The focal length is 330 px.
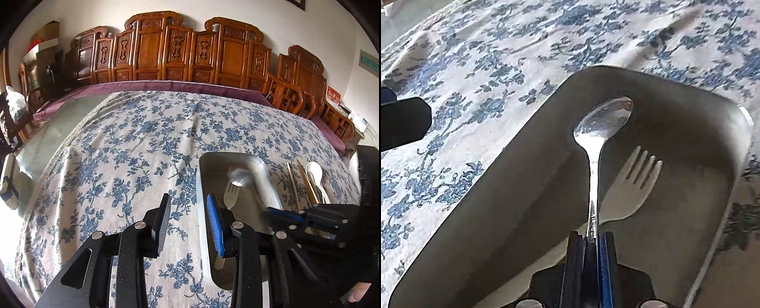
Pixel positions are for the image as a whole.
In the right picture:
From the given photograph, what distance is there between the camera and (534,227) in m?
0.208

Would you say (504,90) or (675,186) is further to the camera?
(504,90)

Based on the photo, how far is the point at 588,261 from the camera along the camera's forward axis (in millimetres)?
110

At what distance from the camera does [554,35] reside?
36.3cm

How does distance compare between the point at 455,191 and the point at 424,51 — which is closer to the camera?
the point at 455,191

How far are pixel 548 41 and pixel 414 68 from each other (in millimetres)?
175

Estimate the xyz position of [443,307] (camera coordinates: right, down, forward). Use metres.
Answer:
(-0.073, 0.086, 0.165)

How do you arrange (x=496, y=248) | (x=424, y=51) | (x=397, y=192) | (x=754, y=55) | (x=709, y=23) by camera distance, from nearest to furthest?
(x=496, y=248), (x=397, y=192), (x=754, y=55), (x=709, y=23), (x=424, y=51)

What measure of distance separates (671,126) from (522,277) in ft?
0.441

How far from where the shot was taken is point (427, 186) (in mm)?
249

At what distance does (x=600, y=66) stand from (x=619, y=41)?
0.137m

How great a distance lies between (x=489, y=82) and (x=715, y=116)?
0.729 ft

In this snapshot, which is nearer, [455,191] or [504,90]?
[455,191]

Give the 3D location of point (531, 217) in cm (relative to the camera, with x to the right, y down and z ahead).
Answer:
(-2.6, 4.1, 21.3)

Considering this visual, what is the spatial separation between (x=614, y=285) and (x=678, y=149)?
0.152 m

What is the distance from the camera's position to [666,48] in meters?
0.313

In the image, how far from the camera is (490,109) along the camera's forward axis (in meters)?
0.296

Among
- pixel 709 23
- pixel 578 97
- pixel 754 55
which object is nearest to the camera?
pixel 578 97

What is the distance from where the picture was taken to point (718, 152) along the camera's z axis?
20.4 centimetres

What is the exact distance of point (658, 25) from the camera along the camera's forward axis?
34.5 cm

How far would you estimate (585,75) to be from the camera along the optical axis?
21.7 centimetres

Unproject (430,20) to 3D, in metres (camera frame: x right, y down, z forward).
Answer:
(-0.228, -0.216, 0.477)

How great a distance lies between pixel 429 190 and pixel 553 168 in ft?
0.336
